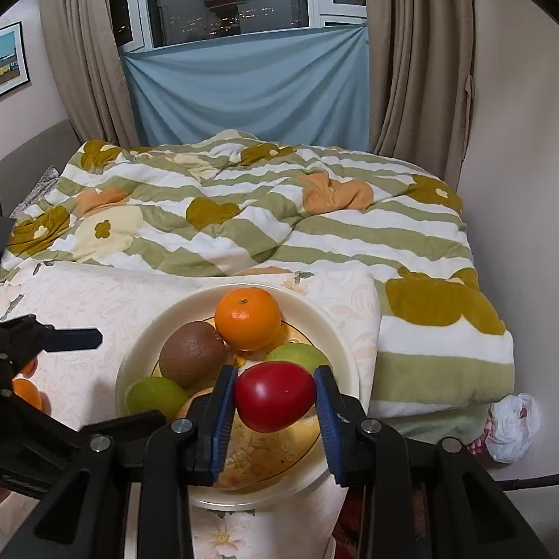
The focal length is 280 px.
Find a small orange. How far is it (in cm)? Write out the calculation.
Position in the image: (246, 317)
Edges: (221, 335), (275, 300)
Size in pixels = sqrt((275 - 221)^2 + (335 - 300)^2) = 64 px
Physical size ≈ 5.4 cm
Depth = focal length * physical size / size in pixels = 280 * 5.4 / 64 = 23.6 cm
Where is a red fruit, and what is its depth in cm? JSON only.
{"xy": [274, 394], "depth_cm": 10.2}
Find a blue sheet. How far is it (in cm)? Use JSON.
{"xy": [299, 85], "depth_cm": 100.5}
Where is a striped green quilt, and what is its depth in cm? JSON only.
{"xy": [227, 204], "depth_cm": 72.4}
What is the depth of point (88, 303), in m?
0.311
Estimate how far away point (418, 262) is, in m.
0.560
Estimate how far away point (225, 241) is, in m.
0.558
